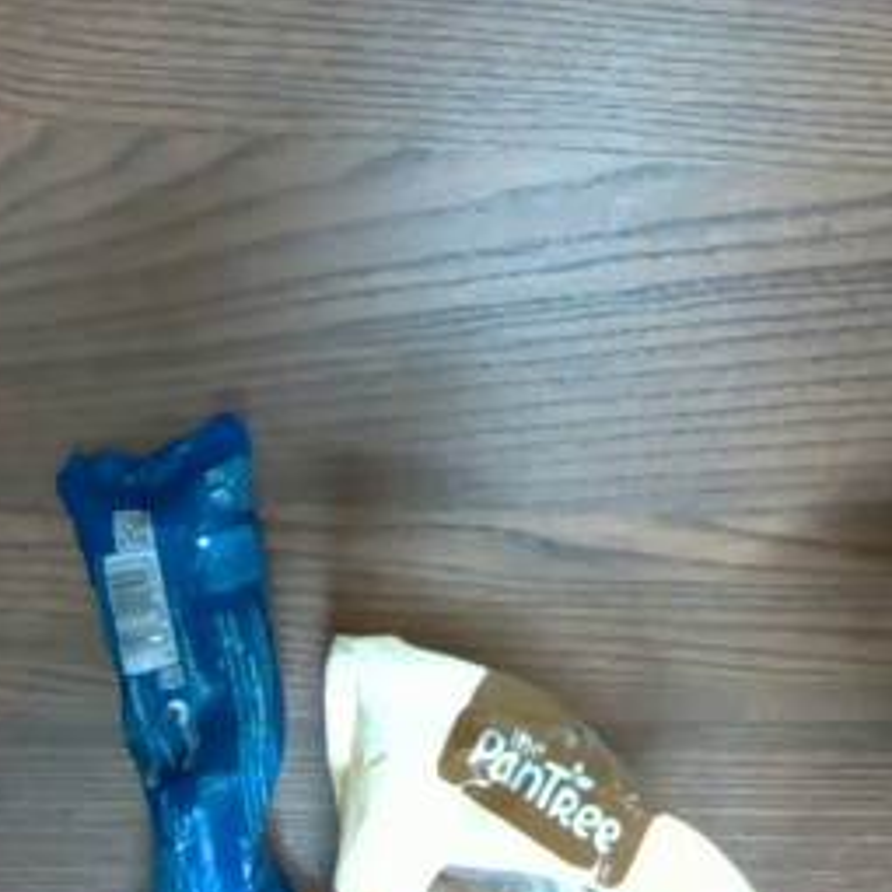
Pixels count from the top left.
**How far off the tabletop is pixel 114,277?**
0 millimetres

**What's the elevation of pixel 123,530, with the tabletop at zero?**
27 millimetres

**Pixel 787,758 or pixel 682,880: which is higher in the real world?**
pixel 682,880

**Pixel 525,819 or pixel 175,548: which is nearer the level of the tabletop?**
pixel 175,548

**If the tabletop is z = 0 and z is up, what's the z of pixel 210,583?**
28 millimetres

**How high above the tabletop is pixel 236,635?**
29 millimetres

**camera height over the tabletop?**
377 millimetres

